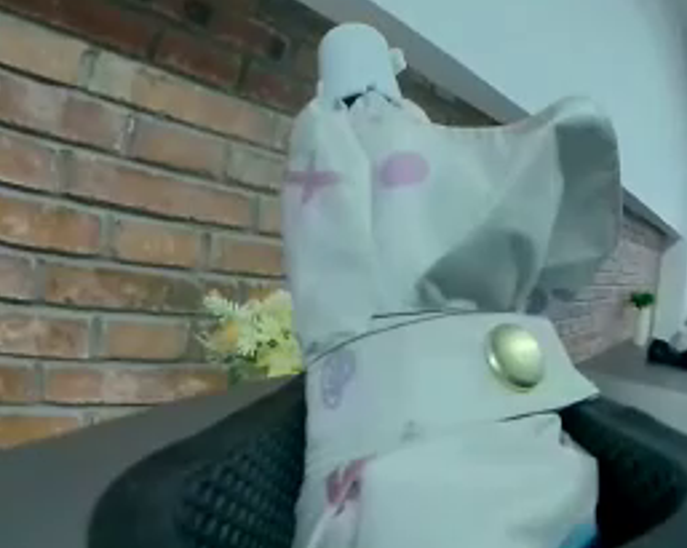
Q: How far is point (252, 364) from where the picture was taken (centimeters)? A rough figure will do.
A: 47 cm
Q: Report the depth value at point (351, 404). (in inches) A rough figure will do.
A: 3 in
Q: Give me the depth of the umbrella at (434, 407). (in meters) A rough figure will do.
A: 0.06 m
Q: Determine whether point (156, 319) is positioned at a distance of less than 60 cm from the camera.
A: Yep
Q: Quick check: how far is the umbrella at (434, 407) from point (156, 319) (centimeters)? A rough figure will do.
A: 49 cm
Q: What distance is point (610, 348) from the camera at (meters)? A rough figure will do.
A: 1.57 m
